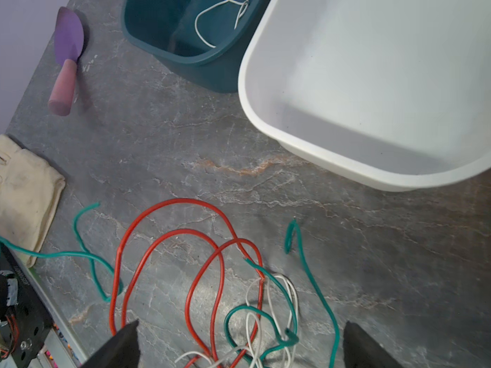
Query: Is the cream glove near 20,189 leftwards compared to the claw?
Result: Yes.
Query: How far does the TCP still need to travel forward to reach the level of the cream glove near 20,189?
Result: Roughly 28.0 centimeters ahead of the tips.
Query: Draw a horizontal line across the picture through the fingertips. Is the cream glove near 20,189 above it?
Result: Yes.
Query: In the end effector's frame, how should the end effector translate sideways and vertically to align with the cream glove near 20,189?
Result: It's 34.1 centimeters left and 6.2 centimeters down.
